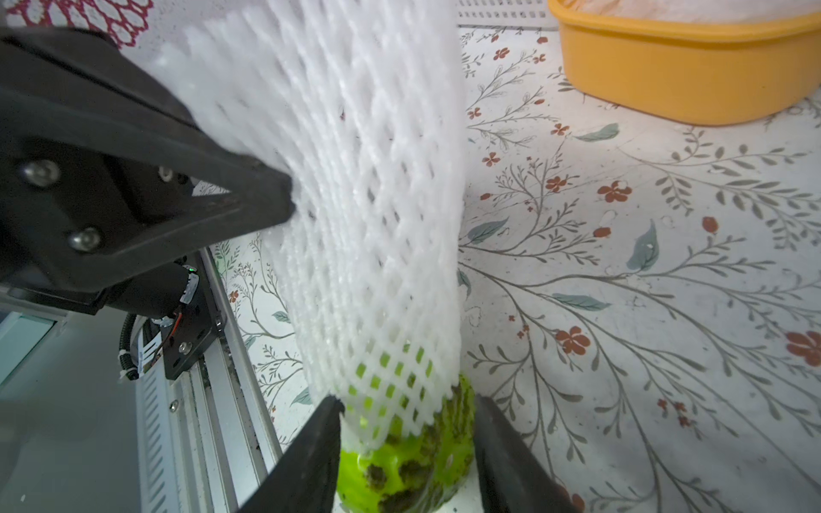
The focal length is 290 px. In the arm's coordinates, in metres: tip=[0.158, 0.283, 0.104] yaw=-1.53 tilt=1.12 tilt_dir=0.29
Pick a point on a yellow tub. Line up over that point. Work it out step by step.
Yellow tub: pixel (682, 72)
Going straight down, the gripper lands at: (408, 414)
Offset right in the picture: about 0.147 m
Offset up in the picture: about 0.155 m
Picture right, in the arm's axes = (cos(yaw), sin(yaw)) = (cos(-1.53), sin(-1.53)) = (0.041, -0.999)
Picture up, in the arm's axes = (-sin(yaw), cos(yaw)) = (0.999, 0.041)
Move = offset right * picture right + offset up * picture up = 0.147 * (0.041, -0.999) + 0.155 * (0.999, 0.041) = (0.161, -0.140) m
Goal = tip + move = (0.158, 0.283) + (0.161, -0.140) = (0.319, 0.143) m
Distance to move = sqrt(0.161^2 + (-0.140)^2) = 0.213 m
Lined up before the move (within 0.02 m)? 0.213 >= 0.02, so no
